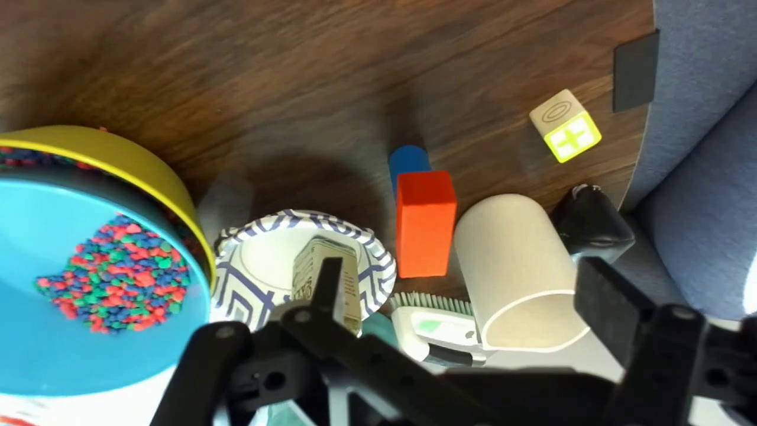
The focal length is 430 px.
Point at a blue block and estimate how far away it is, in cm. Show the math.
Position in the image: (408, 160)
Edge pixels: (390, 177), (426, 152)
Apparent size = sqrt((426 - 390)^2 + (177 - 152)^2) = 44 px
Physical size: about 3.1 cm
Distance from the camera = focal length * physical size / apparent size = 430 * 3.1 / 44 = 30.3 cm
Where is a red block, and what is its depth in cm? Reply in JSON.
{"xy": [426, 231], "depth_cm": 23.7}
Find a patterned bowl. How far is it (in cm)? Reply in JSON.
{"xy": [379, 260], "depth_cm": 33.0}
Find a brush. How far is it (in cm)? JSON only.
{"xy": [438, 325], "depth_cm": 42.6}
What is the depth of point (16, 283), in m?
0.30
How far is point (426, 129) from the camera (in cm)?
30.0
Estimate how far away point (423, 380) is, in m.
0.09
